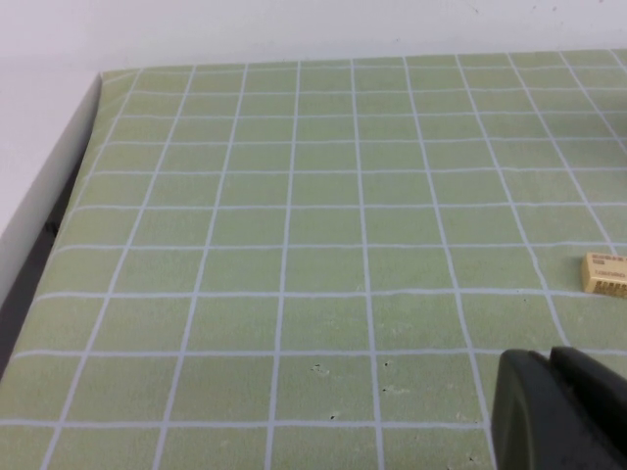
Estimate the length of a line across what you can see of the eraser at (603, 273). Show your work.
True span ≈ 2.3 cm
Endpoints: (602, 293), (606, 253)
Apparent span = √((606 − 602)² + (293 − 253)²) = 40 px
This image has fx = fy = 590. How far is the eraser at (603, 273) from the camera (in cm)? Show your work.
Distance = focal length × true span / apparent span = 590 × 2.3 / 40 = 33.9 cm
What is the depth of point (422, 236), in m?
0.365
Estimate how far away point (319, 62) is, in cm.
56.1
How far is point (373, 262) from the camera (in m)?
0.348
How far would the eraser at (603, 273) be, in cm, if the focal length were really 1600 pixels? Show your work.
Distance = focal length × true span / apparent span = 1600 × 2.3 / 40 = 92.0 cm
